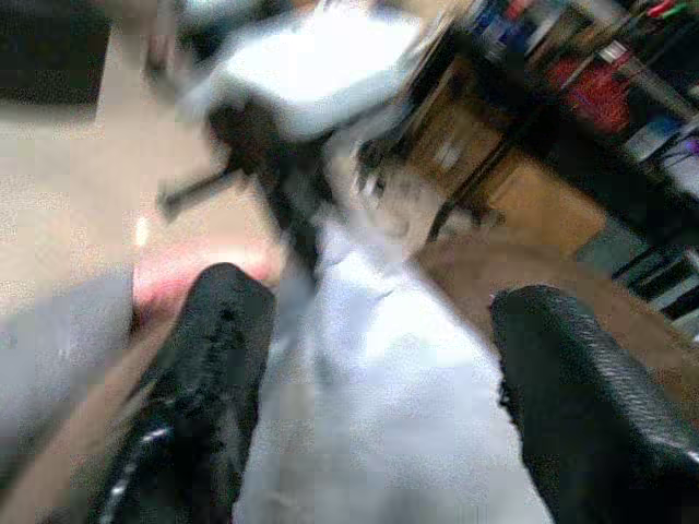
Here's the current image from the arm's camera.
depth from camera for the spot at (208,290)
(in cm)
8.1 cm

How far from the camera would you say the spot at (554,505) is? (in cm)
7.3 cm

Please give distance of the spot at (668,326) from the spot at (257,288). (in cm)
65.1 cm

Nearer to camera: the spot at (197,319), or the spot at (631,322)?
The spot at (197,319)

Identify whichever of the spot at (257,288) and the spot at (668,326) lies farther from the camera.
The spot at (668,326)

